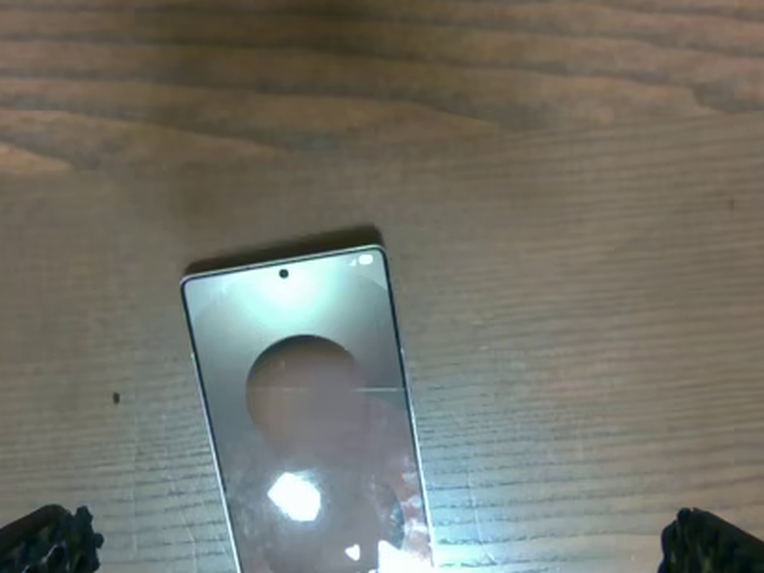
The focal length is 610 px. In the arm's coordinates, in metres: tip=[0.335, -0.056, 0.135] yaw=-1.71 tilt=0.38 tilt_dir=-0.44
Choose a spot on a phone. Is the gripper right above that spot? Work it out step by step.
Phone: at (293, 330)
Spot straight below the gripper: (334, 384)
Offset right in the image ≈ -0.015 m
Offset up in the image ≈ 0.021 m
Image right, in the arm's axes = (cos(yaw), sin(yaw)) = (cos(-1.71), sin(-1.71)) = (-0.139, -0.990)
Image up, in the arm's axes = (-sin(yaw), cos(yaw)) = (0.990, -0.139)
Move = offset right * image right + offset up * image up = -0.015 * (-0.139, -0.990) + 0.021 * (0.990, -0.139) = (0.023, 0.012) m
New position = tip + move = (0.335, -0.056) + (0.023, 0.012) = (0.358, -0.044) m
Length of the move = sqrt(0.023^2 + 0.012^2) = 0.026 m
Lined up (within 0.02 m)? 0.026 >= 0.02, so no
